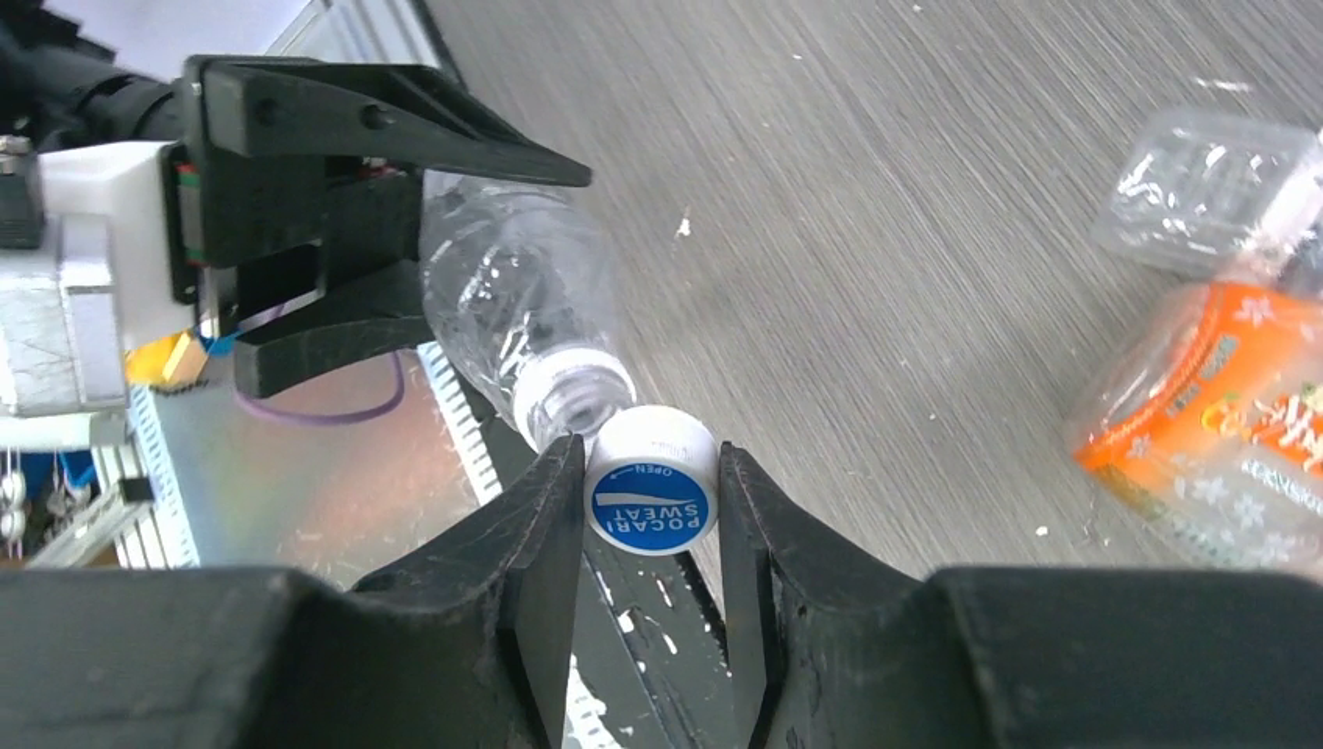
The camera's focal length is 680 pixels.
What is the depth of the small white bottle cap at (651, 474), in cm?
14.7
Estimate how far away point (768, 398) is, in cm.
42.2
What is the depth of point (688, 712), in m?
0.433
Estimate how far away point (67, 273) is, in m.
0.151
